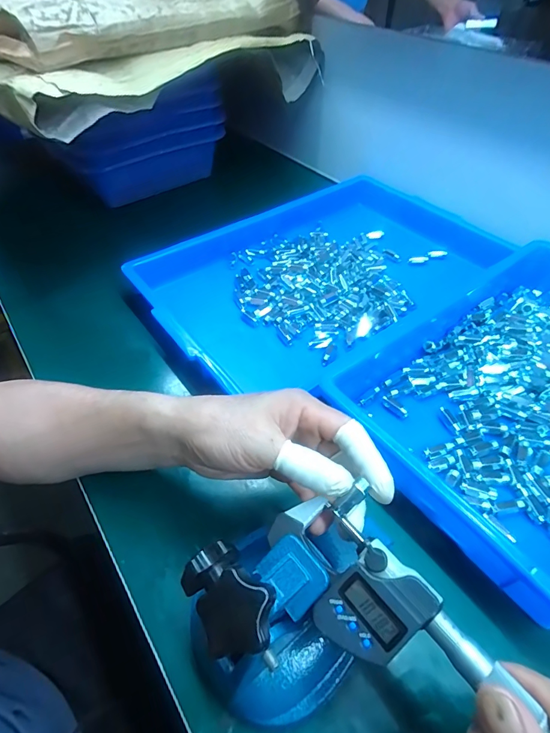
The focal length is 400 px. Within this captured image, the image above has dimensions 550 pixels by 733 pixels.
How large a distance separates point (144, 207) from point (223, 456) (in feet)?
1.917

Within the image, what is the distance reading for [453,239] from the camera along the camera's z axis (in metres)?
0.588

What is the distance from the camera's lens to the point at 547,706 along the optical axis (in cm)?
17.8

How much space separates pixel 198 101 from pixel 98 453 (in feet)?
1.885

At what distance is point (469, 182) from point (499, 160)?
0.059 meters

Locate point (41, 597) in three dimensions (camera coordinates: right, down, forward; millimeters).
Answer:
(-288, 286, 494)

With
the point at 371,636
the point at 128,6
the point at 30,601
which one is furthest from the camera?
the point at 30,601

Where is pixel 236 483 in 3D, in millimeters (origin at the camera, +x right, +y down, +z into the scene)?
(-34, 103, 351)

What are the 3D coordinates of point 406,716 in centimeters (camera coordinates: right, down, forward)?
(8.2, 21.7, 24.8)

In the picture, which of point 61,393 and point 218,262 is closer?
point 61,393

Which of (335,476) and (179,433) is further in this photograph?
(179,433)

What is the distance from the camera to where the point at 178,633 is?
0.907ft

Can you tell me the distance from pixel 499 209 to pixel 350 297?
342 millimetres

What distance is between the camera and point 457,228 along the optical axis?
0.577 meters

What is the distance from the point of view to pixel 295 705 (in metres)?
0.238

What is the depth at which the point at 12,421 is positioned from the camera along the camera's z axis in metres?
0.320

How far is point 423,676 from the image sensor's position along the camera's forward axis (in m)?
0.260

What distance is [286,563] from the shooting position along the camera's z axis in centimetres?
22.8

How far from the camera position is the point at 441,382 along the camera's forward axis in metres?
0.405

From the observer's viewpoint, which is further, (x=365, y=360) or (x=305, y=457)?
(x=365, y=360)

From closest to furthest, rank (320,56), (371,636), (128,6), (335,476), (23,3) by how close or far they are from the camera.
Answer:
1. (371,636)
2. (335,476)
3. (23,3)
4. (128,6)
5. (320,56)

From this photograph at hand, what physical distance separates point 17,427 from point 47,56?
0.363 m

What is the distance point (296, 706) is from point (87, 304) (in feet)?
1.567
